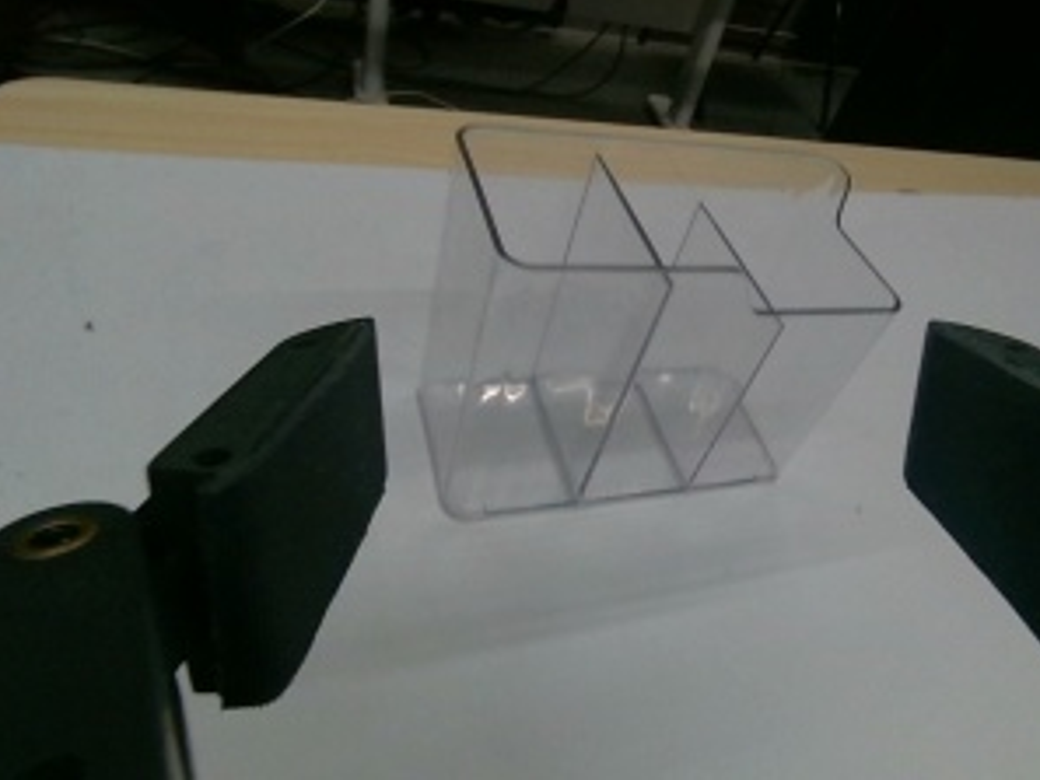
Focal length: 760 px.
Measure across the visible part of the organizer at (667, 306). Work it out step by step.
Actual size ≈ 11.5 cm
Edges: (647, 494), (673, 142)
Size in pixels = sqrt((673 - 647)^2 + (494 - 142)^2) = 353 px
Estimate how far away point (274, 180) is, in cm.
33.3
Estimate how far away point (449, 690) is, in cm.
20.0
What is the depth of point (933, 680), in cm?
24.0
